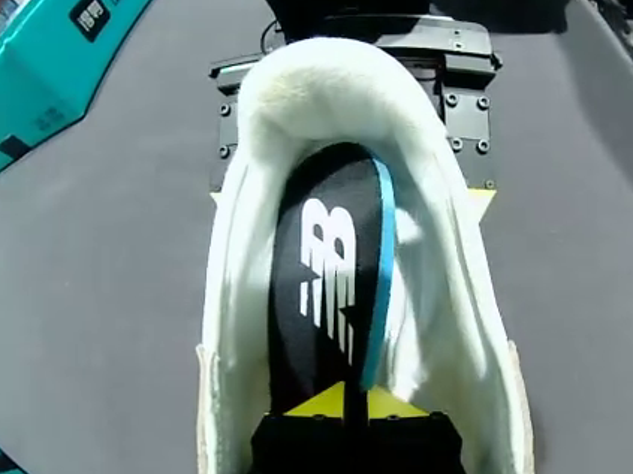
[request] What is the depth separation between the surface at [340, 166] and the surface at [491, 30], the farther of the two? (Unit: centimeters)
[reply] 9.9
[request] Is the surface at [229, 108] in front of the surface at [238, 207], as seen from the camera? (yes/no)
[reply] no
[request] Give me the range from the camera to the dark insole at [329, 263]. (Unit: centimeters)
[reply] 10.8
[request] Compute the depth of the surface at [382, 198] in camera coordinates. (Unit: centimeters)
[reply] 10.2
[request] What distance separates the surface at [340, 166] from the dark insole at [329, 263]? (Unit: centimeters)
[reply] 3.4
[request] Distance of the surface at [382, 198] relative to the surface at [491, 30]? (Unit: centimeters)
[reply] 24.3
[request] depth from camera for the surface at [175, 283]
(Unit: centimeters)
[reply] 18.6
